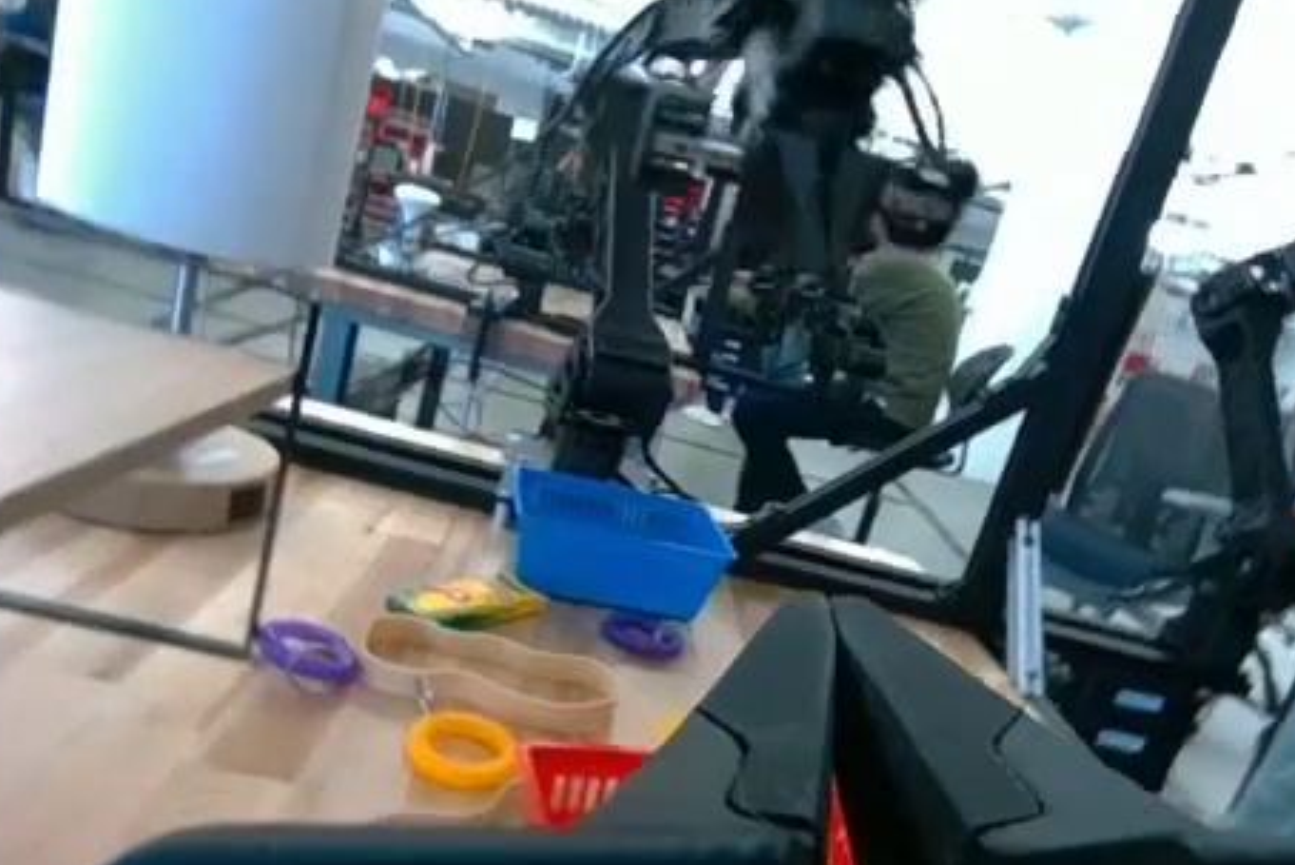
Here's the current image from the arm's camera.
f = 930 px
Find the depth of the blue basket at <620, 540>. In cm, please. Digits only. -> 61.5
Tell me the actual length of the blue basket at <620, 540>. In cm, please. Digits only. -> 14.4
